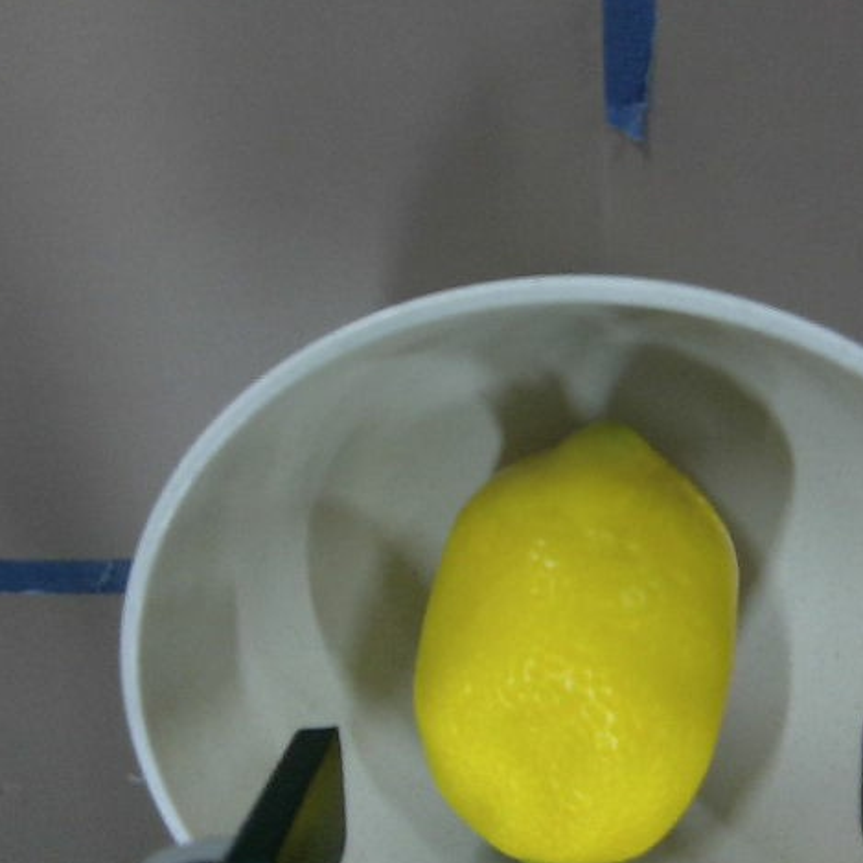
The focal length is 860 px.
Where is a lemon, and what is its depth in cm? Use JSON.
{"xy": [576, 637], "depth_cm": 14.3}
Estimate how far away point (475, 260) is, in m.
0.180
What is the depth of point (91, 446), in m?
0.208
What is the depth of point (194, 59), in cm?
17.2
